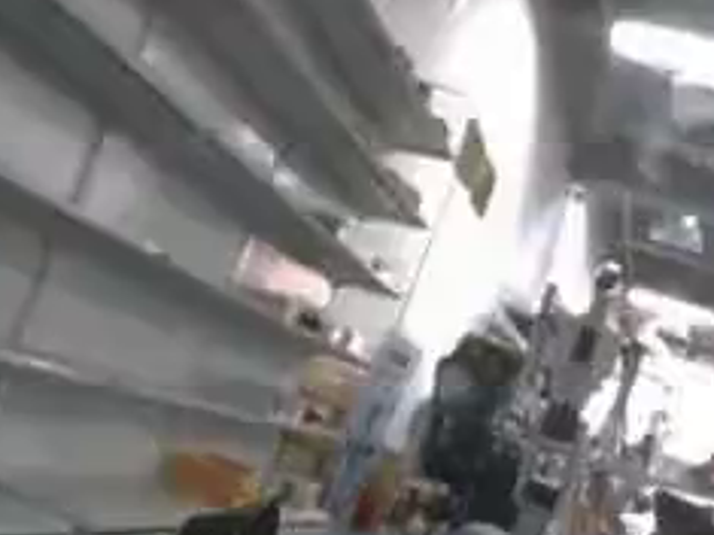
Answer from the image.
<question>Estimate the distance between the camera and the spot at x=41, y=427. (Unit: meters)</question>
<answer>2.78 m</answer>
<question>How far into the scene is the spot at x=141, y=345, counting from the camera? (Unit: meters)</question>
<answer>3.20 m</answer>
<question>depth from camera for the spot at x=281, y=366
(Unit: meters)</question>
<answer>4.28 m</answer>
